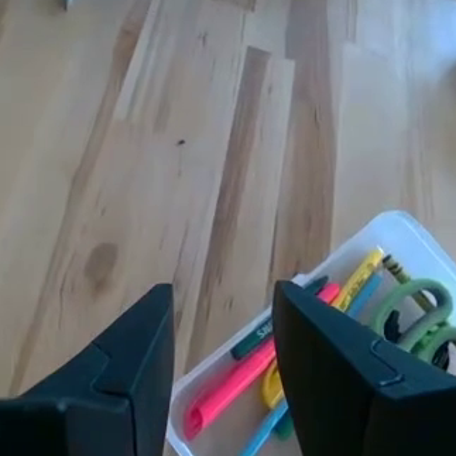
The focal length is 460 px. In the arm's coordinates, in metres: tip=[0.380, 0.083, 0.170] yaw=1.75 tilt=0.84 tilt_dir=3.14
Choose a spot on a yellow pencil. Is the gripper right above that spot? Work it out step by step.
Yellow pencil: at (372, 261)
Where the gripper would land: (137, 387)
Offset right in the image ~ 0.158 m
Offset up in the image ~ 0.084 m
Image right, in the arm's axes = (cos(yaw), sin(yaw)) = (cos(1.75), sin(1.75)) = (-0.178, 0.984)
Image up, in the arm's axes = (-sin(yaw), cos(yaw)) = (-0.984, -0.178)
Move = offset right * image right + offset up * image up = 0.158 * (-0.178, 0.984) + 0.084 * (-0.984, -0.178) = (-0.111, 0.141) m
Goal = tip + move = (0.380, 0.083) + (-0.111, 0.141) = (0.269, 0.224) m
Length of the move = sqrt((-0.111)**2 + 0.141**2) = 0.179 m
Lined up (within 0.02 m)? 0.179 >= 0.02, so no
